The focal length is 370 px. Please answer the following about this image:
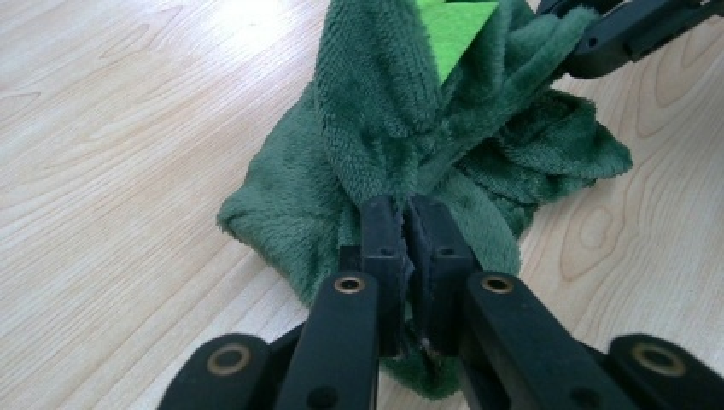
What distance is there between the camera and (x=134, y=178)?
0.184 metres

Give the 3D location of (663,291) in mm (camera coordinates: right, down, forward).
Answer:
(130, 37, 159)

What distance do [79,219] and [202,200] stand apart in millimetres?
57

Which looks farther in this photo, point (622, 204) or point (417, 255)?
point (622, 204)

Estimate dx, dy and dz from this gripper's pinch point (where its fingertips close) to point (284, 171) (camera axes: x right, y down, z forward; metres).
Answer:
(-0.035, -0.018, 0.006)

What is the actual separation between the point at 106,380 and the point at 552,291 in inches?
7.28

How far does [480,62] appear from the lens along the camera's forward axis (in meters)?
0.127

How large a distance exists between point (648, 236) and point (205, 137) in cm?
22.2

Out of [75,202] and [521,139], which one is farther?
[75,202]

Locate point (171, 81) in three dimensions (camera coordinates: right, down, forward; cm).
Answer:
(-11.0, -7.2, 21.3)

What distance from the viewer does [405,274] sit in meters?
0.084

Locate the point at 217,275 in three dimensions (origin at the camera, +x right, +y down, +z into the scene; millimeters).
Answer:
(-63, 31, 162)

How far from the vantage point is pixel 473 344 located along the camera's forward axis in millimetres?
69

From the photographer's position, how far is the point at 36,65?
0.717 ft

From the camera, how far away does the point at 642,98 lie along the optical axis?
207 mm

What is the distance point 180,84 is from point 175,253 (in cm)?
10.4

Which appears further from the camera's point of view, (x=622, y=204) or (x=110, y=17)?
(x=110, y=17)

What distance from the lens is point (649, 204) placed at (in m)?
0.177

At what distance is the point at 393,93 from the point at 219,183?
0.114m

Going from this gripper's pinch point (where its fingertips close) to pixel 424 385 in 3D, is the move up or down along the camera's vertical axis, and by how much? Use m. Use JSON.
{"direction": "down", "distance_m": 0.048}

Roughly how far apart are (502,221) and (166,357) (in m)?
0.141

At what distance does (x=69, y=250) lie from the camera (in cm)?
16.7

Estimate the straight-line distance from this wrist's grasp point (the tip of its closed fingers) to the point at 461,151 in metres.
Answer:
0.034

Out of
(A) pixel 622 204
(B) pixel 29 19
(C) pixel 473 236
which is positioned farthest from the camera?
(B) pixel 29 19

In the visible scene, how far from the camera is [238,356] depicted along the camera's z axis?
0.057 m

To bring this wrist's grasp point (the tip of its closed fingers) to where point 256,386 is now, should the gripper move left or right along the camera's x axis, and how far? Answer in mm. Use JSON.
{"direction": "left", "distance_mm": 24}

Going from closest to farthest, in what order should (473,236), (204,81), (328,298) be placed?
(328,298)
(473,236)
(204,81)
